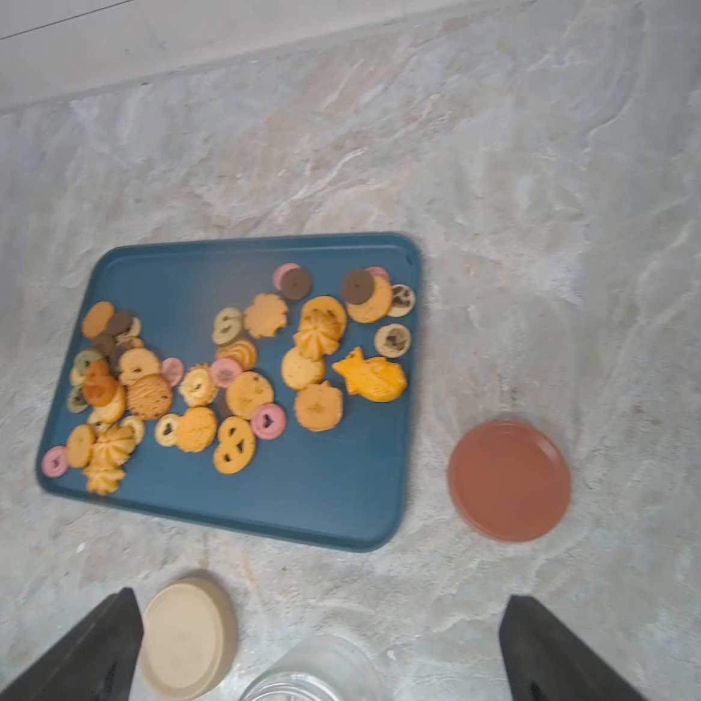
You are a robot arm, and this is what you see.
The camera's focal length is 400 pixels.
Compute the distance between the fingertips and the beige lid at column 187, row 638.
12.1 inches
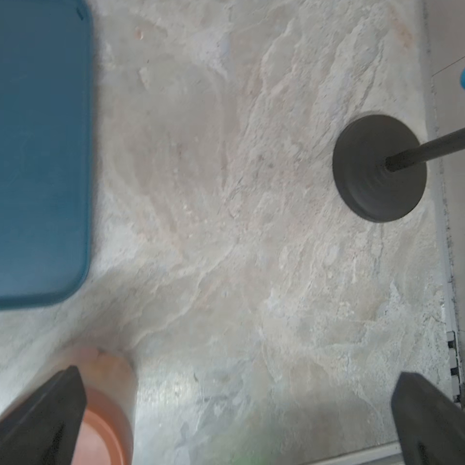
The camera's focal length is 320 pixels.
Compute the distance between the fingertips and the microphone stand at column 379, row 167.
12.6 inches
